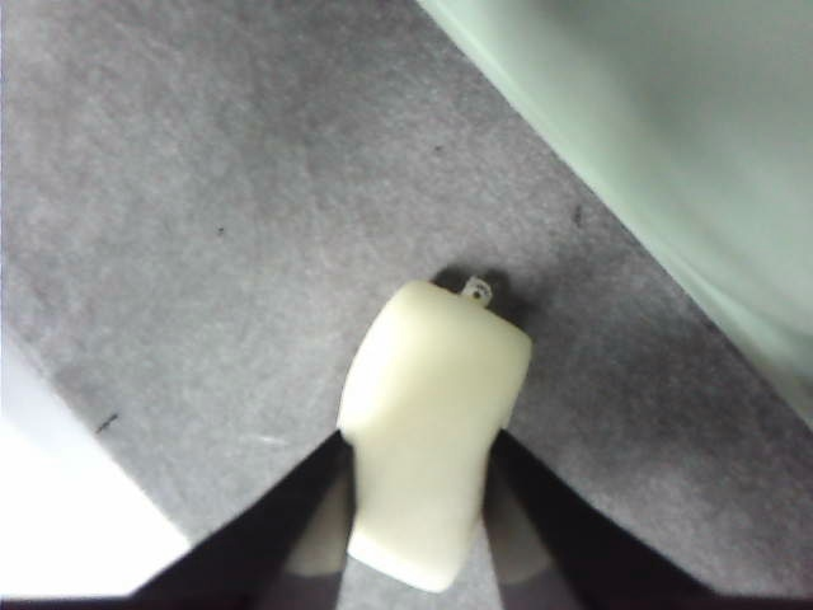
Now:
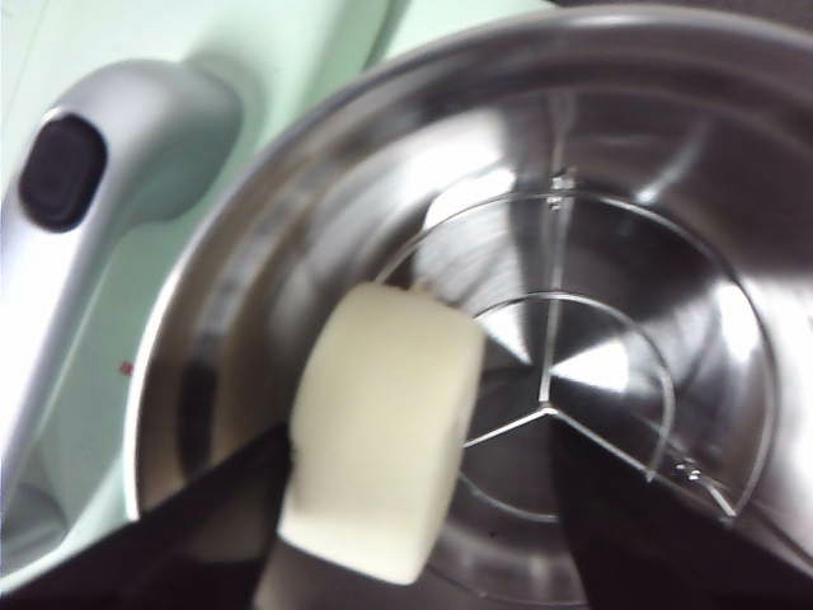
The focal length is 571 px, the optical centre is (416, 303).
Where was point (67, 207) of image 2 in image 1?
out of view
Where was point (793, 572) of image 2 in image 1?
on the gripper
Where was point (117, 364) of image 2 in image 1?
out of view
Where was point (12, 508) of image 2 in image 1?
out of view
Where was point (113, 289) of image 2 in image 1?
out of view
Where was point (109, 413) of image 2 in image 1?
out of view
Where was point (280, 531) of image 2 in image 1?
moved
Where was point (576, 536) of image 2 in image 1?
on the gripper
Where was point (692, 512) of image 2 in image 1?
on the gripper
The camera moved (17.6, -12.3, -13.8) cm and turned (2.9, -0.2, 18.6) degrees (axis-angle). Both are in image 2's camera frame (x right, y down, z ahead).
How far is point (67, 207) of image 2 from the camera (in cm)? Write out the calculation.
Match in image 1: out of view, so can't triangulate
Depth ≈ 11.1 cm
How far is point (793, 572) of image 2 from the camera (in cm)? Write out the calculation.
Match in image 1: it moves with the camera, so can't triangulate
Depth ≈ 6.9 cm
